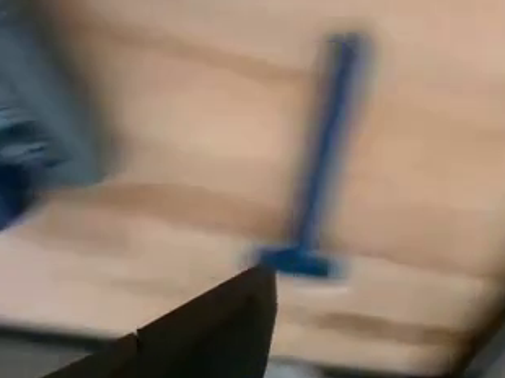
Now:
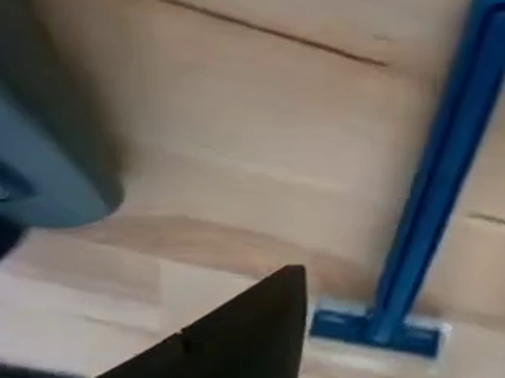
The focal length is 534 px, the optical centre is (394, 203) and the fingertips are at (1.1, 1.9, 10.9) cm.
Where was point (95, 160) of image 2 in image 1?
[102, 141]
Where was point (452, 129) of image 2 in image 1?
[334, 123]
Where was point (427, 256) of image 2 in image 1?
[326, 200]
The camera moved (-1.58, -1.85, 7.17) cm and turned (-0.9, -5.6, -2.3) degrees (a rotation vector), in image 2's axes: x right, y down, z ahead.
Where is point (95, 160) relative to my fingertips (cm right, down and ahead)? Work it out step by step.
Same point in image 1: (102, 141)
Lens distortion: small
Corrected for the turn = (102, 141) rotated by (0.9, 5.6, 2.3) degrees = (169, 125)
Disparity in x = 169 - 95 = 74 px
Pixels from centre = 169 - 394 = -225 px
Depth = (focal length · move right - pixels from centre · move ahead) / disparity = (534 · (-1.58) - (-225) · 7.17) / 74 = (-843.72 - (-1613.25)) / 74 = 769.53 / 74 = 10.4 cm
Right of the camera = (x - centre x) · depth / focal length = (95 - 394) · 10.4 / 534 = -5.8 cm
Down from the camera = (y - centre y) · depth / focal length = (160 - 203) · 10.4 / 534 = -0.8 cm
From the fingertips = (right, down, depth) - fingertips = (-5.8, -0.8, 10.4) - (1.1, 1.9, 10.9) = (-6.9, -2.7, -0.5) cm
Between the fingers? no
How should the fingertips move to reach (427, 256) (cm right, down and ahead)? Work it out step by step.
Same point in image 1: (326, 200)
Lens distortion: small
Corrected for the turn = (326, 200) rotated by (0.9, 5.6, 2.3) degrees = (379, 190)
Disparity in y = 190 - 256 = -66 px
Pixels from centre = 190 - 203 = -13 px
Depth = (focal length · move down - pixels from centre · move ahead) / disparity = (534 · (-1.85) - (-13) · 7.17) / (-66) = (-987.9 - (-93.21)) / (-66) = -894.69 / (-66) = 13.6 cm
Right of the camera = (x - centre x) · depth / focal length = (427 - 394) · 13.6 / 534 = 0.8 cm
Down from the camera = (y - centre y) · depth / focal length = (256 - 203) · 13.6 / 534 = 1.3 cm
From the fingertips = (right, down, depth) - fingertips = (0.8, 1.3, 13.6) - (1.1, 1.9, 10.9) = (-0.3, -0.6, 2.7) cm
Between the fingers? no
